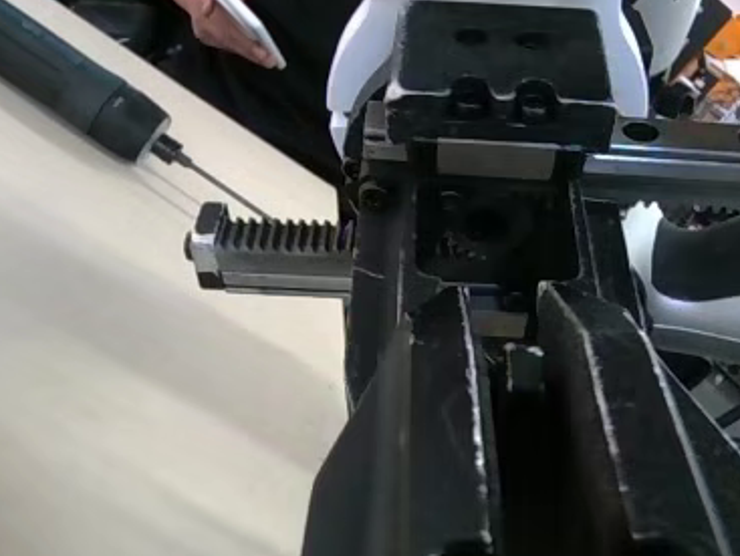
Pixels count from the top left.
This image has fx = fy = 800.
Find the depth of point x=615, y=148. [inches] I'd estimate 4.9 inches.
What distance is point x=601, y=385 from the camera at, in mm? It's roughly 69 millimeters from the lens.
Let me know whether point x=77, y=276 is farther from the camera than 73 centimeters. no
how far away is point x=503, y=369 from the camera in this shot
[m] 0.080 meters, roughly.
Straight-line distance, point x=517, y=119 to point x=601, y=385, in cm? Estimated: 6.4 centimeters.
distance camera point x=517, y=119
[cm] 12.2 centimeters.
